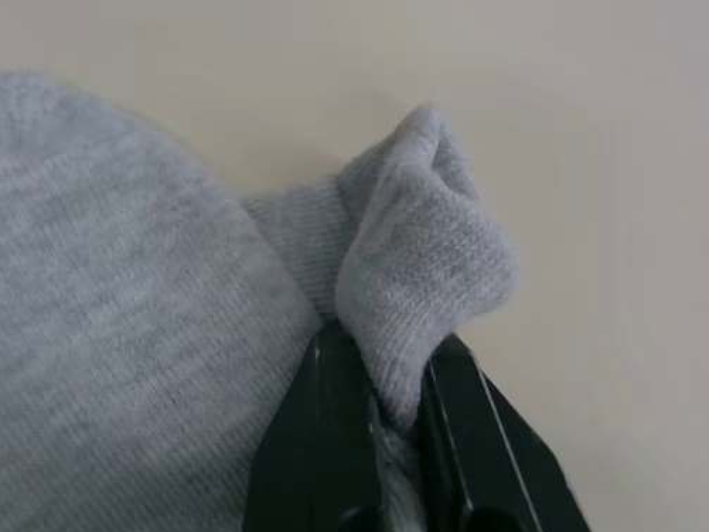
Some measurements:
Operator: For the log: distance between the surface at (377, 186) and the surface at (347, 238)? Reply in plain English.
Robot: distance from the surface at (377, 186) to the surface at (347, 238) is roughly 1.3 cm
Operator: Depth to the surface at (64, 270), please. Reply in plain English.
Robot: Seen from the camera, the surface at (64, 270) lies at a depth of 8.2 cm.
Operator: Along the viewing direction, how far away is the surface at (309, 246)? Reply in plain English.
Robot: The picture puts the surface at (309, 246) at a depth of 9.4 cm.
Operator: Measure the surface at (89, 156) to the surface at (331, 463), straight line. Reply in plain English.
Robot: As the crow flies, the surface at (89, 156) to the surface at (331, 463) is 6.4 cm.
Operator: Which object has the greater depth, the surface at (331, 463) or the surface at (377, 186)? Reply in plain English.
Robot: Checking the surface at (331, 463) against the surface at (377, 186), the farther from the camera turns out to be the surface at (377, 186).
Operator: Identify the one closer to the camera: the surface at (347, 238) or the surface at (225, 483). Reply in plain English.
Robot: Checking the surface at (347, 238) against the surface at (225, 483), the one with less depth is the surface at (225, 483).
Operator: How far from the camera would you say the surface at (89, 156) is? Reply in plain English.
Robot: In camera coordinates, the surface at (89, 156) has a depth of 8.9 cm.
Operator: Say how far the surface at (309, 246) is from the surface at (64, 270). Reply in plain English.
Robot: Taking depth into account, the surface at (309, 246) and the surface at (64, 270) are 3.9 cm apart.
